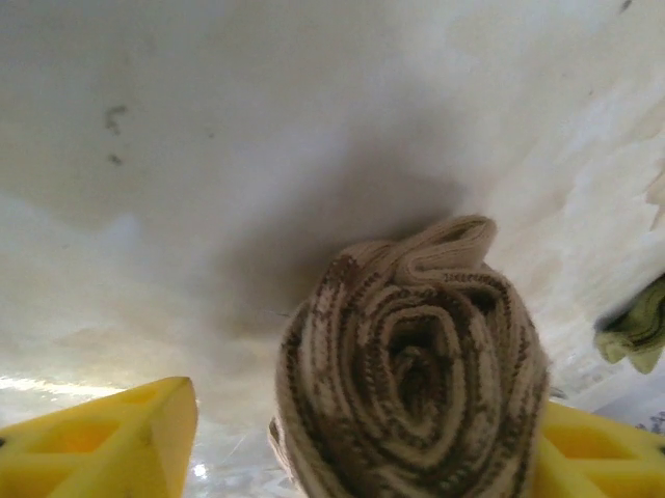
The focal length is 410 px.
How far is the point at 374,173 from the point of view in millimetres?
73

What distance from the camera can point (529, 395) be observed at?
0.235 feet

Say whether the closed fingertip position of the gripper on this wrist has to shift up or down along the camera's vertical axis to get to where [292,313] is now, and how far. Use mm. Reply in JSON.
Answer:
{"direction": "up", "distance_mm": 20}

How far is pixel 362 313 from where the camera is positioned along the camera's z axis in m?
0.080

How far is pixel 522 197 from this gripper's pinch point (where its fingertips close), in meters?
0.066

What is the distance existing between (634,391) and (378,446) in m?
0.720

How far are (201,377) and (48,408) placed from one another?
1.28 inches

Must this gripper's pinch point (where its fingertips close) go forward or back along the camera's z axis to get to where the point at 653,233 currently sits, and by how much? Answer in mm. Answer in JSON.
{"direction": "forward", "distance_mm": 53}

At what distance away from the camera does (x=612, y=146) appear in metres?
0.095

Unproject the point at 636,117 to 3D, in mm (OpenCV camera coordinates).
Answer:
(69, -30, 90)

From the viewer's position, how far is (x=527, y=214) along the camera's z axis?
0.103 m

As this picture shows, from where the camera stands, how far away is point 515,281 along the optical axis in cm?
13.2

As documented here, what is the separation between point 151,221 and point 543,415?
74mm

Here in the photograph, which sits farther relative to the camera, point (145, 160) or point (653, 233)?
point (653, 233)

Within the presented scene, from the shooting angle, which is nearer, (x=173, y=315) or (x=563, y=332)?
(x=173, y=315)

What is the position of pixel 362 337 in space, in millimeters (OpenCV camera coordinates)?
(7, 16, 78)

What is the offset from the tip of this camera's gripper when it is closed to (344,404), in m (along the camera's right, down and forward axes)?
(0.002, -0.008, -0.024)

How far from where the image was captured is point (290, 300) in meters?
0.092

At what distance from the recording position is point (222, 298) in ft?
0.271

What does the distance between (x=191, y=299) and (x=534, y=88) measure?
74 millimetres

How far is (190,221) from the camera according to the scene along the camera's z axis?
0.214 ft

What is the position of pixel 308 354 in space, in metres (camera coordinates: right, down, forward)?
(-0.003, 0.018, 0.074)

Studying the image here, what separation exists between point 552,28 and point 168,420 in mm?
97

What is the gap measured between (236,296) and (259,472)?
13.5 cm

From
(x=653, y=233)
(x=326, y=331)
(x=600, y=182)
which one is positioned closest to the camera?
(x=326, y=331)

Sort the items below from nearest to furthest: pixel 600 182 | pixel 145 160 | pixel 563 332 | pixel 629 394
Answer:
1. pixel 145 160
2. pixel 600 182
3. pixel 563 332
4. pixel 629 394

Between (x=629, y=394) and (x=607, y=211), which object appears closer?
(x=607, y=211)
